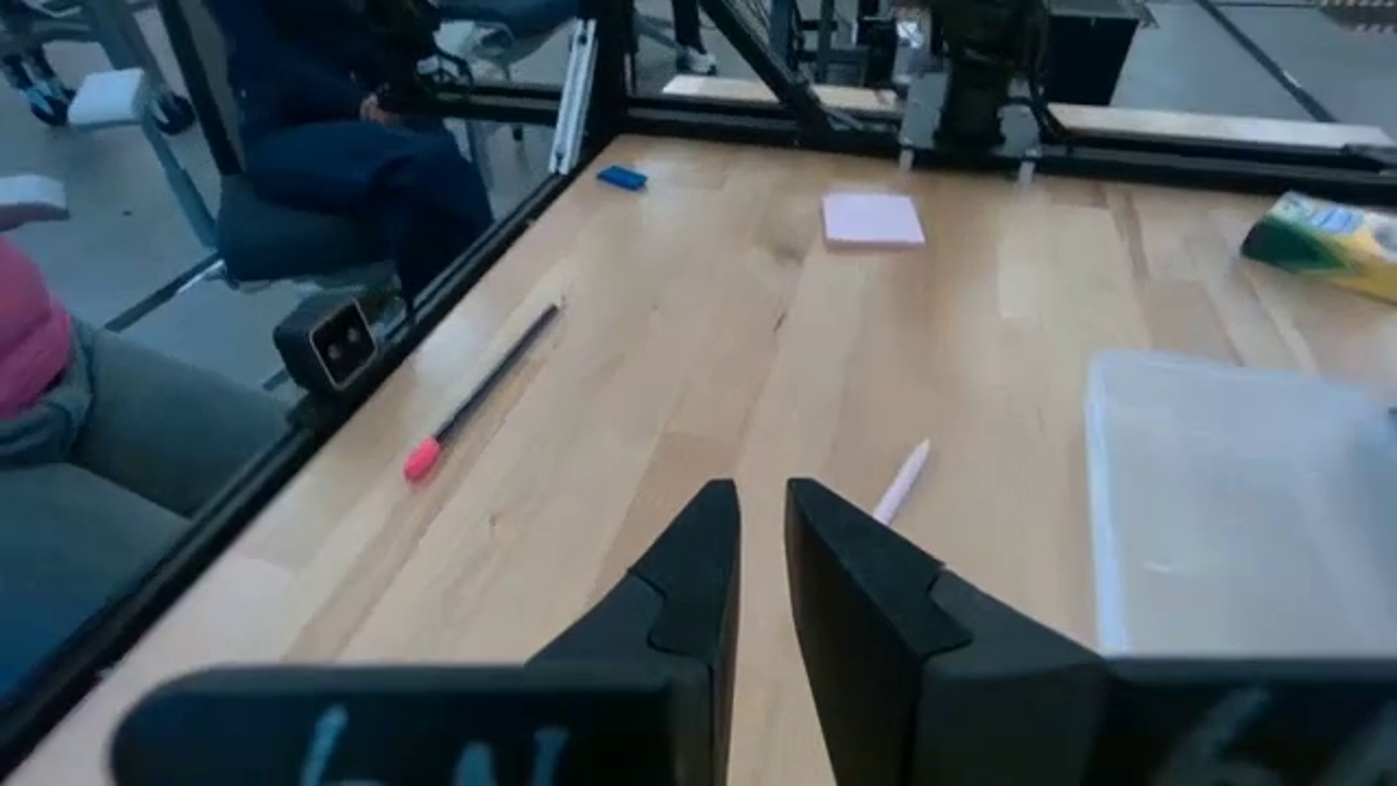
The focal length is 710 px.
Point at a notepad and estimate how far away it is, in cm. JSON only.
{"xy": [869, 219], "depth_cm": 59.0}
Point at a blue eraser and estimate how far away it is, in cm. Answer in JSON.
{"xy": [618, 175], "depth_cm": 66.2}
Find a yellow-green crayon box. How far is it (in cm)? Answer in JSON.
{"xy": [1321, 239], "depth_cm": 50.0}
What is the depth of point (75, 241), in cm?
231.6
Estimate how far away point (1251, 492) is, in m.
0.364
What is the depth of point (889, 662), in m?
0.065
